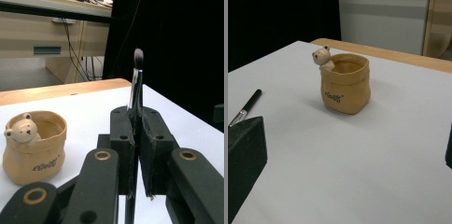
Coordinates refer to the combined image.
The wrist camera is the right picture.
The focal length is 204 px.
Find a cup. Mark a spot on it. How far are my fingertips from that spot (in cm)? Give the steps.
Where the fingertips would meet: at (353, 123), depth ~ 11.2 cm
Cup: at (346, 84), depth ~ 29.8 cm
Forward = object depth - fingertip depth = 29.8 - 11.2 = 18.6 cm
Right of the fingertips ~ 0.4 cm
Down from the fingertips ~ -4.7 cm
Total distance = sqrt(forward**2 + right**2 + down**2) = sqrt(18.6**2 + 0.4**2 + (-4.7)**2) = 19.2 cm
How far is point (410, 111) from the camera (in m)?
0.32
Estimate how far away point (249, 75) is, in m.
0.50
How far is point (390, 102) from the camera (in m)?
0.35
